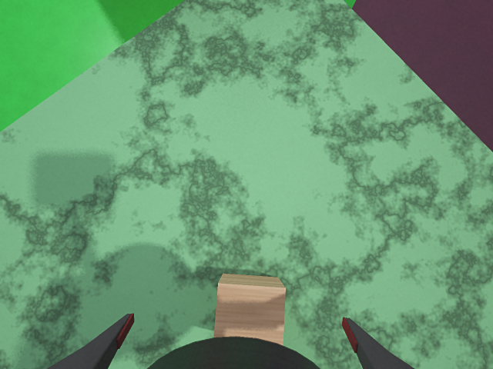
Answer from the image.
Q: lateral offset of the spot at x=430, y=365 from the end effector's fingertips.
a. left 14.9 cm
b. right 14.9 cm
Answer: b
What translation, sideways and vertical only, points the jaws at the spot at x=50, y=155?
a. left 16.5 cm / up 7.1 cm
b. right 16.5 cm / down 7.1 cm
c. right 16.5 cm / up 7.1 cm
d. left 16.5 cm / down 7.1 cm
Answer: a
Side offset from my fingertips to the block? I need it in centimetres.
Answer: right 0.7 cm
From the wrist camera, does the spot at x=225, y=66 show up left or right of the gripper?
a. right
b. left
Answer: b
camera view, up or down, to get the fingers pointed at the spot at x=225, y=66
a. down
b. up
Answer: b
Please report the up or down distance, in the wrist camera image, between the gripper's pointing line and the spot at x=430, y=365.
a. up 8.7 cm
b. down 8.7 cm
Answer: b
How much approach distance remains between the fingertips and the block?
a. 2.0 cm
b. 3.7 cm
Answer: b
